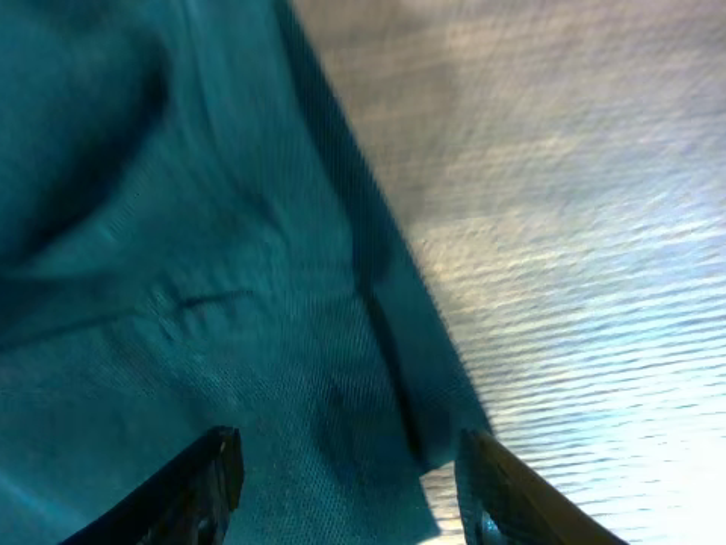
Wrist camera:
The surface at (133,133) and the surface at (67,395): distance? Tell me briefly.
Looks like 7.3 centimetres.
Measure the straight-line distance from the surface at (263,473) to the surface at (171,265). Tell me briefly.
6.0 centimetres or so.
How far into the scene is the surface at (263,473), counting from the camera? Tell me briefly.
About 13.0 centimetres from the camera.
